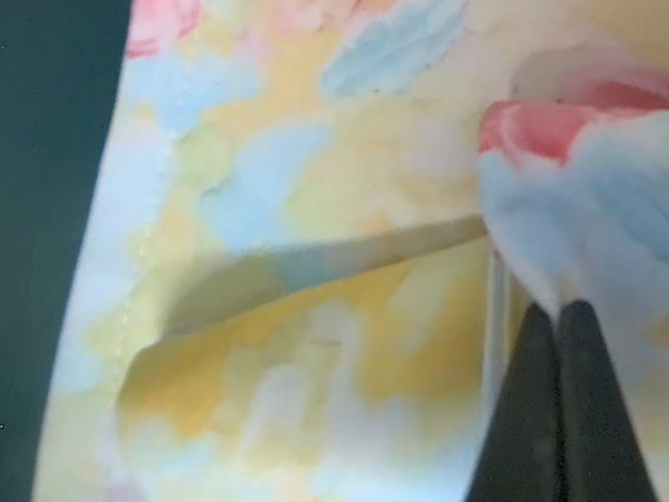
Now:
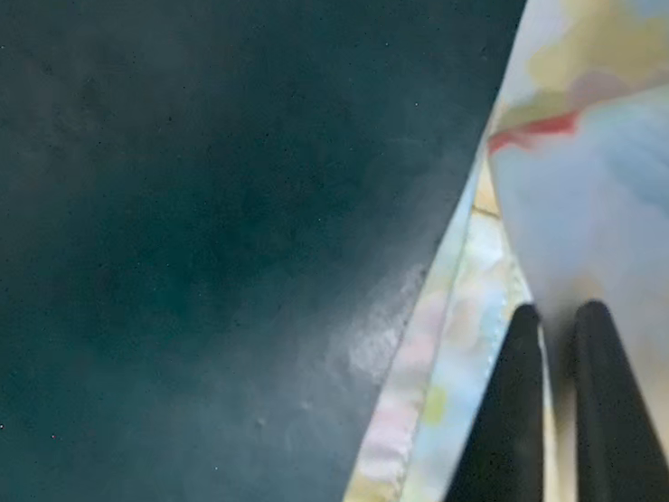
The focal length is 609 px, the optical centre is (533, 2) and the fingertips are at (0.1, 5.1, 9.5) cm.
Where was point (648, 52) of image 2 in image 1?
[250, 293]
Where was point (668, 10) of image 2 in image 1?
[270, 238]
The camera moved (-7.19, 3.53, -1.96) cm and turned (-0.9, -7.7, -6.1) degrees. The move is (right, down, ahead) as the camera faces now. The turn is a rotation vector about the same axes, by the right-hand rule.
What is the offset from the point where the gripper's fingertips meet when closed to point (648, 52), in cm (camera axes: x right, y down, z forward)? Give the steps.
In image 1: (250, 293)
Lens distortion: small
With the camera's turn undone = (250, 293) rotated by (0.9, 7.7, 6.1) degrees = (319, 241)
Parallax in x = 319 − 648 = -329 px
Pixels from centre = 319 − 533 = -214 px
Depth = (focal length × move right − pixels from centre × move ahead) ÷ parallax = (609 × (-7.19) − (-214) × (-1.96)) ÷ (-329) = (-4378.71 − 419.44) ÷ (-329) = -4798.15 ÷ (-329) = 14.6 cm
Right of the camera = (x − centre x) × depth ÷ focal length = (648 − 533) × 14.6 ÷ 609 = 2.8 cm
Down from the camera = (y − centre y) × depth ÷ focal length = (52 − 2) × 14.6 ÷ 609 = 1.2 cm
From the fingertips = (right, down, depth) − fingertips = (2.8, 1.2, 14.6) − (0.1, 5.1, 9.5) = (2.7, -3.9, 5.1) cm
Between the fingers? no
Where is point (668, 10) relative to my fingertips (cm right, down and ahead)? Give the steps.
In image 1: (270, 238)
Lens distortion: small
With the camera's turn undone = (270, 238) rotated by (0.9, 7.7, 6.1) degrees = (342, 192)
Parallax in x = 342 − 668 = -326 px
Pixels from centre = 342 − 533 = -191 px
Depth = (focal length × move right − pixels from centre × move ahead) ÷ parallax = (609 × (-7.19) − (-191) × (-1.96)) ÷ (-326) = (-4378.71 − 374.36) ÷ (-326) = -4753.07 ÷ (-326) = 14.6 cm
Right of the camera = (x − centre x) × depth ÷ focal length = (668 − 533) × 14.6 ÷ 609 = 3.2 cm
Down from the camera = (y − centre y) × depth ÷ focal length = (10 − 2) × 14.6 ÷ 609 = 0.2 cm
From the fingertips = (right, down, depth) − fingertips = (3.2, 0.2, 14.6) − (0.1, 5.1, 9.5) = (3.1, -4.9, 5.1) cm
Between the fingers? no
